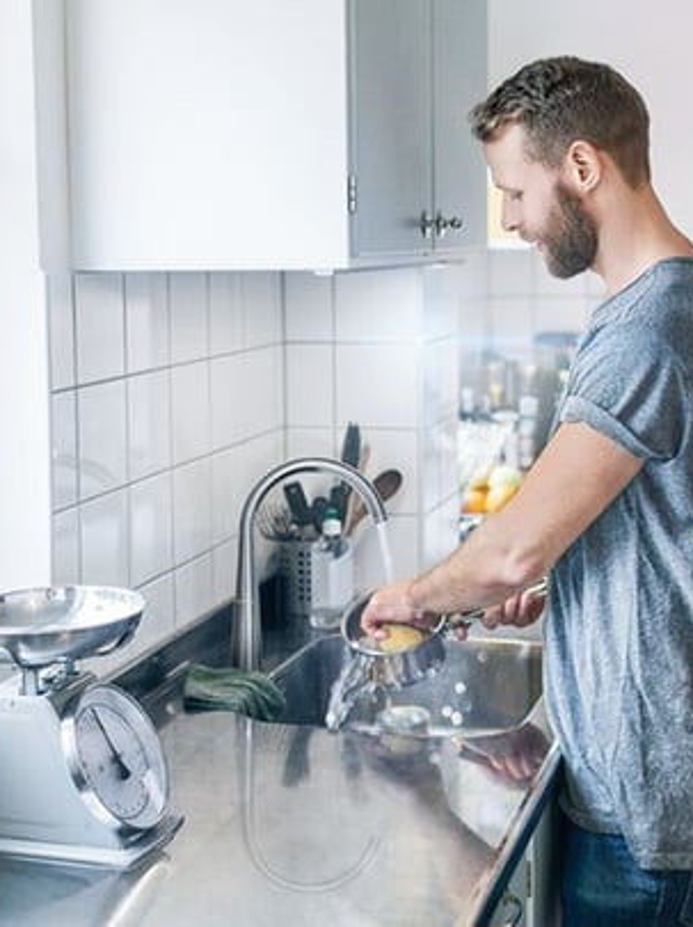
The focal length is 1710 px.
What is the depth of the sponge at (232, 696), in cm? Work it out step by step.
Endpoints: (181, 685), (284, 699)
True span ≈ 14.8 cm
Span in pixels = √((284 − 181)² + (699 − 685)²) = 104 px
Depth = focal length × true span / span in pixels = 1710 × 14.8 / 104 = 243.3 cm
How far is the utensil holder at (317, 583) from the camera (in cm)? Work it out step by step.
Endpoints: (319, 537), (319, 629)
True span ≈ 15.8 cm
Span in pixels = 629 − 537 = 92 px
Depth = focal length × true span / span in pixels = 1710 × 15.8 / 92 = 293.7 cm
